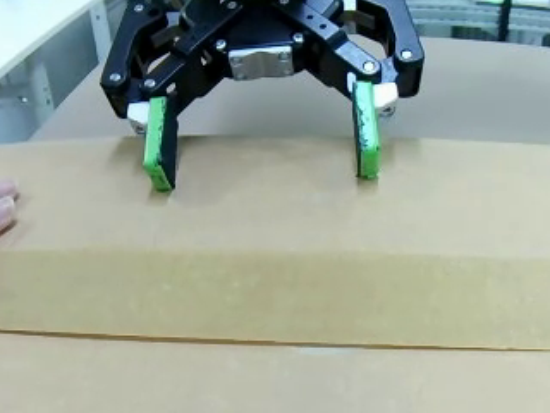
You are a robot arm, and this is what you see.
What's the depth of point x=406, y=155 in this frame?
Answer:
Estimated at 0.291 m.
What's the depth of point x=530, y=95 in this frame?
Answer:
Estimated at 0.614 m.
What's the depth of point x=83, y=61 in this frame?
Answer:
Estimated at 1.809 m.
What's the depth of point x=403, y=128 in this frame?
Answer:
Estimated at 0.553 m.
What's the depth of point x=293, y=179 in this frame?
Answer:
Estimated at 0.277 m.
